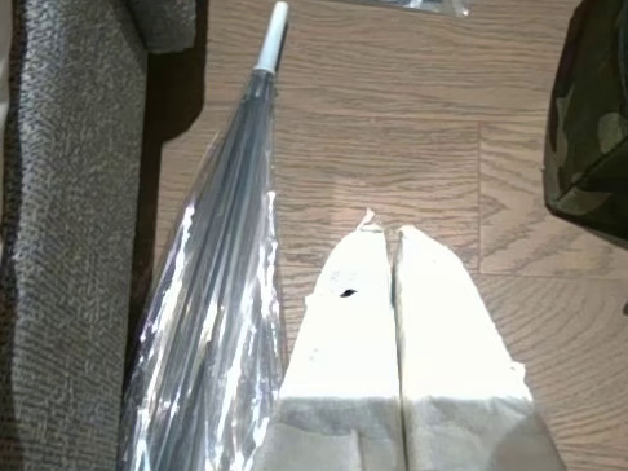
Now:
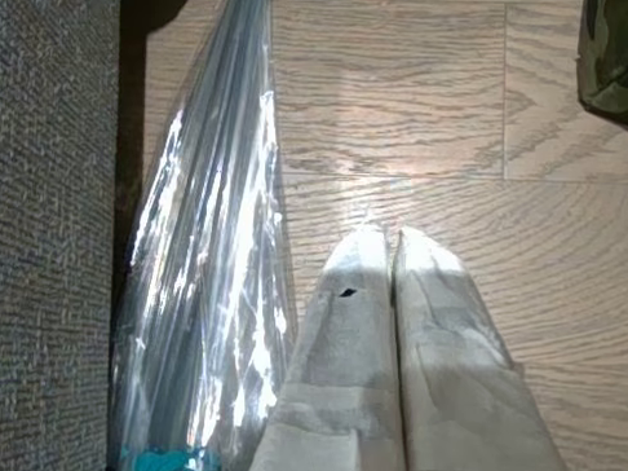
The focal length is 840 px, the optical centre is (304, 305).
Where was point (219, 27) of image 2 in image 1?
[226, 137]
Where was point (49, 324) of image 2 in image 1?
[76, 368]
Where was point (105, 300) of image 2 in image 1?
[119, 364]
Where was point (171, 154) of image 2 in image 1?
[180, 246]
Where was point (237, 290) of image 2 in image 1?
[237, 366]
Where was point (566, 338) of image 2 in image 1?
[540, 418]
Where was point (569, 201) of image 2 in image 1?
[539, 293]
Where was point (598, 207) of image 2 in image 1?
[566, 299]
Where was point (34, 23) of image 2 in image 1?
[80, 112]
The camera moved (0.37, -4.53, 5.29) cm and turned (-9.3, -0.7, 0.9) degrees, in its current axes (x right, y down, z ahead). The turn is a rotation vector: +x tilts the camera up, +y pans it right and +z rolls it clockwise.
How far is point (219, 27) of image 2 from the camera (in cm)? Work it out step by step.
Same point in image 1: (226, 137)
Lens distortion: small
Without the rotation = (226, 137) rotated by (9.3, 0.7, -0.9) degrees = (229, -9)
Disparity in y = -9 − 27 = -36 px
Pixels from centre = -9 − 305 = -314 px
Depth = (focal length × move down − pixels from centre × move ahead) ÷ disparity = (840 × (-4.53) − (-314) × 5.29) ÷ (-36) = (-3805.2 − (-1661.06)) ÷ (-36) = -2144.14 ÷ (-36) = 59.6 cm
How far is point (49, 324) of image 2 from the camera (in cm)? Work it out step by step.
Same point in image 1: (76, 368)
Lens distortion: small
Without the rotation = (76, 368) rotated by (9.3, 0.7, -0.9) degrees = (87, 235)
Disparity in y = 235 − 324 = -89 px
Pixels from centre = 235 − 305 = -70 px
Depth = (focal length × move down − pixels from centre × move ahead) ÷ disparity = (840 × (-4.53) − (-70) × 5.29) ÷ (-89) = (-3805.2 − (-370.3)) ÷ (-89) = -3434.9 ÷ (-89) = 38.6 cm
